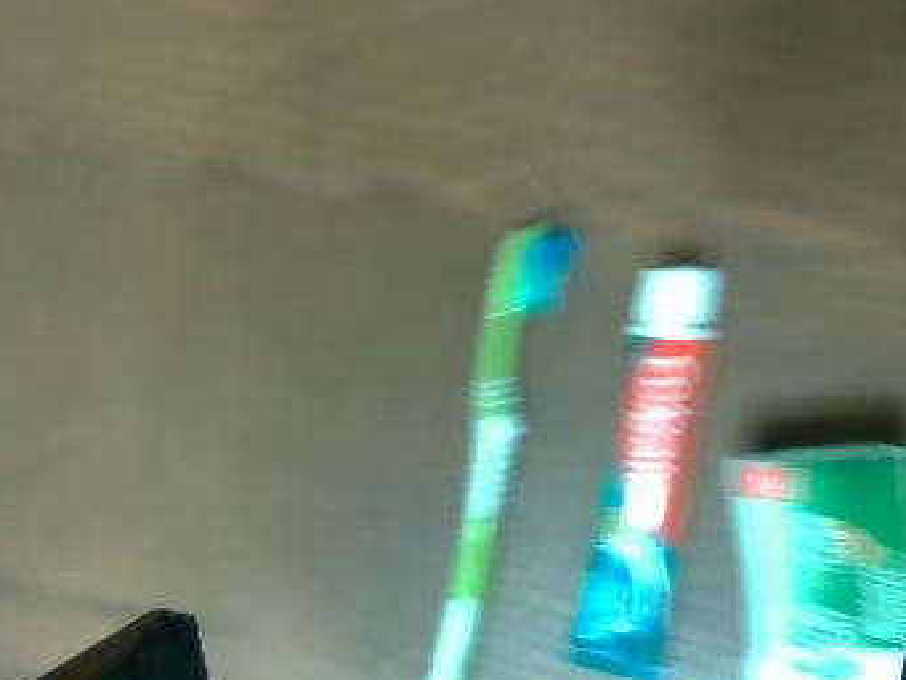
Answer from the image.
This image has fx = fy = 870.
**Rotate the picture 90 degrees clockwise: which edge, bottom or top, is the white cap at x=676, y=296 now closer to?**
bottom

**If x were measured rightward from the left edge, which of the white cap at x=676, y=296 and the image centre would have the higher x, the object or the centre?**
the object

